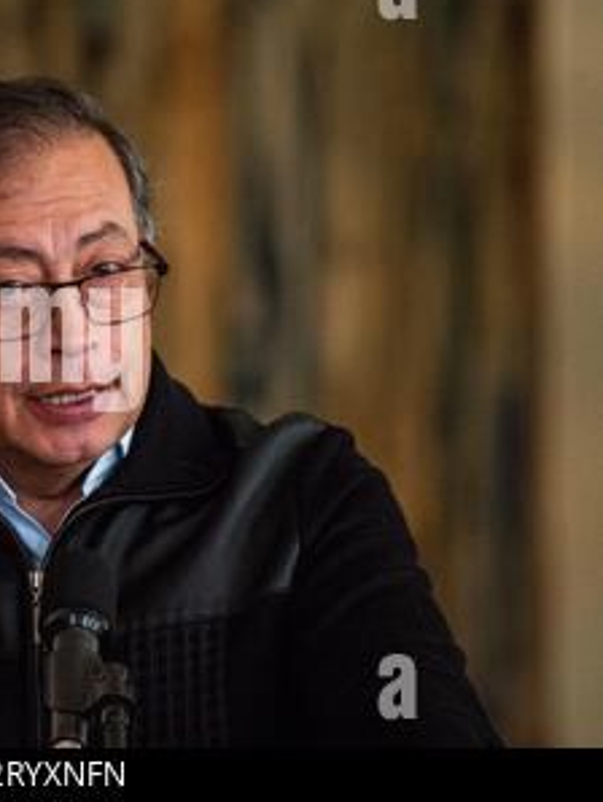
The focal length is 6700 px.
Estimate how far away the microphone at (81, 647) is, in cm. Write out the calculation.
Edges: (83, 549), (88, 747)
Physical size across the line of sight ≈ 10.8 cm
Apparent size = √((88 − 83)² + (747 − 549)²) = 198 px
Depth = focal length × physical size / apparent size = 6700 × 10.8 / 198 = 365.5 cm
